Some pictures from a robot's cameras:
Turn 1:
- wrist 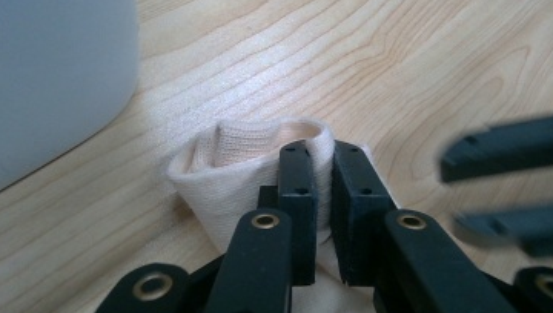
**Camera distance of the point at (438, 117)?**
6.6 inches

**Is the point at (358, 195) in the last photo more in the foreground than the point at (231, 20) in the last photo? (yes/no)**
yes

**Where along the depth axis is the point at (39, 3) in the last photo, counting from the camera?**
2.4 inches

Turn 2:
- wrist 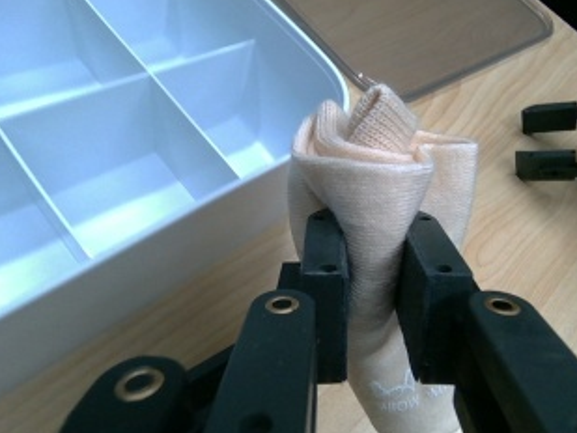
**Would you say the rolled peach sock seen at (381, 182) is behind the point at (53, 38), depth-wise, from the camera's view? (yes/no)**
no

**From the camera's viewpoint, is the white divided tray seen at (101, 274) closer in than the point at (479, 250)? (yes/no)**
yes

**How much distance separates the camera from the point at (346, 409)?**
7.3 inches

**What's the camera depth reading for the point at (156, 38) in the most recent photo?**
10.6 inches

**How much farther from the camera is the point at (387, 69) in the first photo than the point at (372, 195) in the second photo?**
3.6 inches

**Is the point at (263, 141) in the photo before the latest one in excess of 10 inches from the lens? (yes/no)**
no

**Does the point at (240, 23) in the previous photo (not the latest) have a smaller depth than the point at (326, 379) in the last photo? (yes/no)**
no

